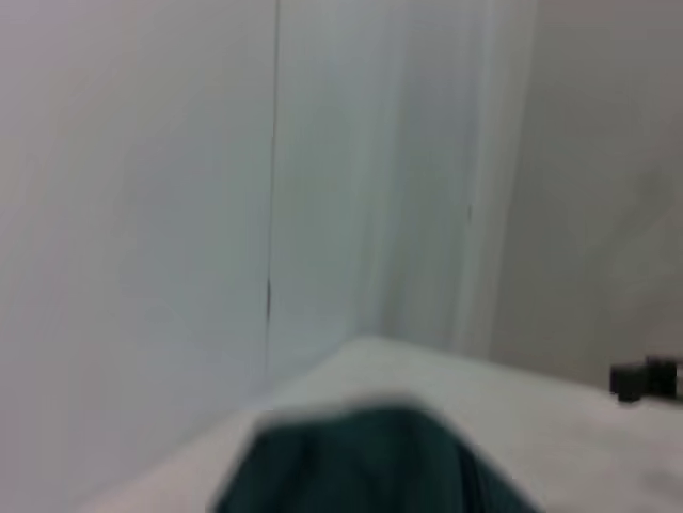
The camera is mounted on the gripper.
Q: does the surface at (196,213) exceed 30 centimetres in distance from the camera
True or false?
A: True.
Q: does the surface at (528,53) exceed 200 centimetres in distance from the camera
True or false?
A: False.
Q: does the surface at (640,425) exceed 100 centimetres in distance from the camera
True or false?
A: False.
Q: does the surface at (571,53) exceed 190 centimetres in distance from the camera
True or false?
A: False.
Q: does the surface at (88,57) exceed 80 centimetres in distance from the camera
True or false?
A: False.
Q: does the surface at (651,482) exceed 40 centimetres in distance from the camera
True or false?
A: True.
